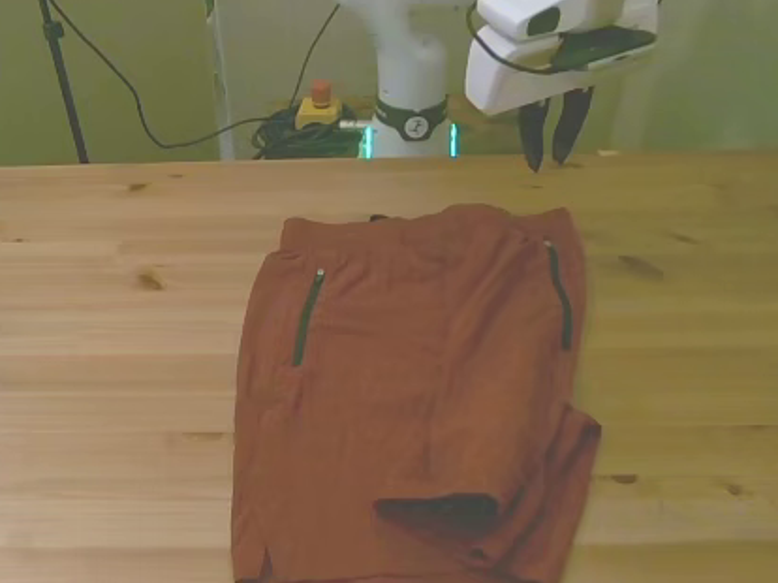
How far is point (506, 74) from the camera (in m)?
0.668
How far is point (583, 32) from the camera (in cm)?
66.1
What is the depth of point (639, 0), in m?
0.683
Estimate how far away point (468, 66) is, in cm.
68.6
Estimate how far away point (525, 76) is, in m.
0.679
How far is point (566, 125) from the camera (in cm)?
75.3
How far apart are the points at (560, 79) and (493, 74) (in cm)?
8.6
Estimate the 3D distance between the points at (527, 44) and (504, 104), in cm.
6.4
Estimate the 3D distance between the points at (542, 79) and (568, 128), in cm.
9.0
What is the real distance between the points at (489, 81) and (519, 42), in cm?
4.2
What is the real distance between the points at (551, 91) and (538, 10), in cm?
10.4
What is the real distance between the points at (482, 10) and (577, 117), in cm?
17.2
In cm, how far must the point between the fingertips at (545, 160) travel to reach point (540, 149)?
3.7
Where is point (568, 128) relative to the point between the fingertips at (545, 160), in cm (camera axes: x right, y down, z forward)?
1.2, -3.0, -3.3
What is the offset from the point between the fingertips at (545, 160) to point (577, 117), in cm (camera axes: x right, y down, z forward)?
2.0, -4.1, -3.8
